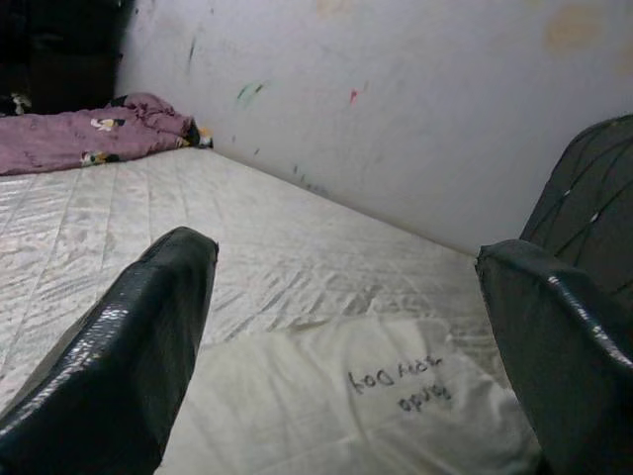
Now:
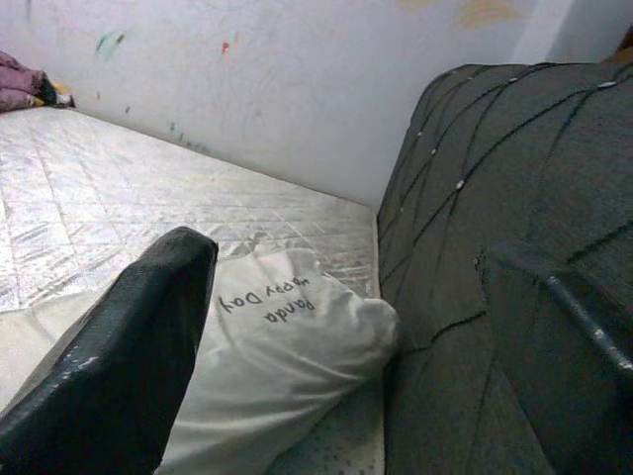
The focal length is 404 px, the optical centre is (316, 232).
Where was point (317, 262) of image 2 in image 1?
[449, 336]
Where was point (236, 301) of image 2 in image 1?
[367, 379]
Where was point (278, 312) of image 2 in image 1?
[412, 398]
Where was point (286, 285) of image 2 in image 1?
[419, 364]
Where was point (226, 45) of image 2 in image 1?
[354, 93]
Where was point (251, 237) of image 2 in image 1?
[367, 290]
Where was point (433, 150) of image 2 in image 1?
[593, 216]
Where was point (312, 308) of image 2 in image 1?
[448, 397]
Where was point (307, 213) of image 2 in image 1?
[425, 267]
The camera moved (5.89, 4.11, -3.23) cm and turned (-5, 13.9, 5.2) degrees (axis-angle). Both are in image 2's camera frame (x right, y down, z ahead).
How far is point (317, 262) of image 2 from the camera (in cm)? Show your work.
In image 1: (449, 336)
Lens distortion: small
Corrected for the turn = (449, 336) rotated by (5, -13.9, -5.2) degrees = (352, 288)
Shift in x = 352 − 317 = 35 px
Pixels from centre = 352 − 316 = 36 px
Depth = (focal length × move right − pixels from centre × move ahead) ÷ shift = (404 × 5.89 − 36 × (-3.23)) ÷ 35 = (2379.56 − (-116.28)) ÷ 35 = 2495.84 ÷ 35 = 71.3 cm
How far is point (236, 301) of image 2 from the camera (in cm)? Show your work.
In image 1: (367, 379)
Lens distortion: small
Corrected for the turn = (367, 379) rotated by (5, -13.9, -5.2) degrees = (280, 339)
Shift in x = 280 − 236 = 44 px
Pixels from centre = 280 − 316 = -36 px
Depth = (focal length × move right − pixels from centre × move ahead) ÷ shift = (404 × 5.89 − (-36) × (-3.23)) ÷ 44 = (2379.56 − 116.28) ÷ 44 = 2263.28 ÷ 44 = 51.4 cm
